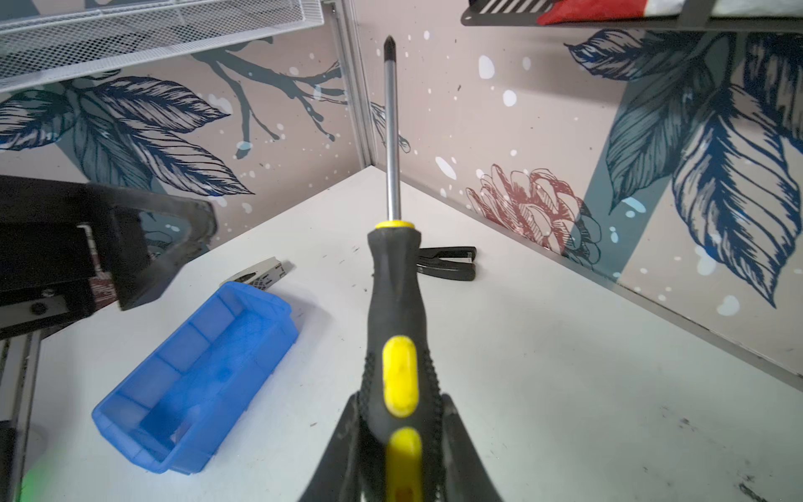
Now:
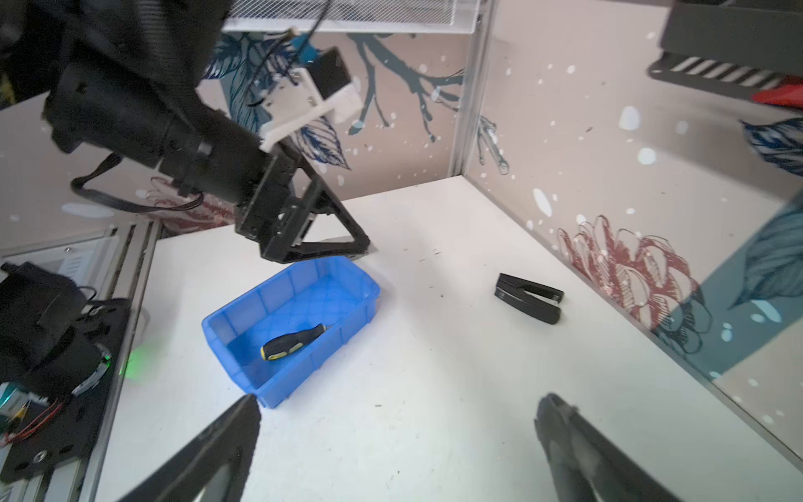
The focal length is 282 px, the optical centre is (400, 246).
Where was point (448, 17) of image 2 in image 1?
[298, 13]
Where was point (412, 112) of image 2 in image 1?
[299, 117]
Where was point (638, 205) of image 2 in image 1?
[517, 145]
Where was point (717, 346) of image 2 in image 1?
[611, 249]
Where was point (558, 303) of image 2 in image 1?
[473, 259]
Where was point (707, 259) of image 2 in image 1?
[582, 175]
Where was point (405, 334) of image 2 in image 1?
[332, 341]
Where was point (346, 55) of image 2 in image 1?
[203, 79]
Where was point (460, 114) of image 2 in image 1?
[351, 106]
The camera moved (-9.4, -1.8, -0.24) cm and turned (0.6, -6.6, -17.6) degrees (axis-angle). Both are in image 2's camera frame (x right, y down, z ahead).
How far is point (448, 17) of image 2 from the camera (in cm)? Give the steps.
Match in image 1: (298, 13)
Lens distortion: small, but non-square pixels can throw off triangulation
Depth ≈ 54.6 cm
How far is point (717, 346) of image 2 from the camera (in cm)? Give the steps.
Match in image 1: (611, 249)
Lens distortion: small
With the camera's turn undone = (611, 249) rotated by (-0.6, 6.6, 17.6) degrees = (654, 328)
Disparity in x = 654 − 717 = -63 px
Pixels from centre = 654 − 400 = 254 px
Depth = (focal length × move right − pixels from centre × move ahead) / disparity = (282 × (-9.4) − 254 × (-0.24)) / (-63) = (-2650.8 − (-60.96)) / (-63) = -2589.84 / (-63) = 41.1 cm
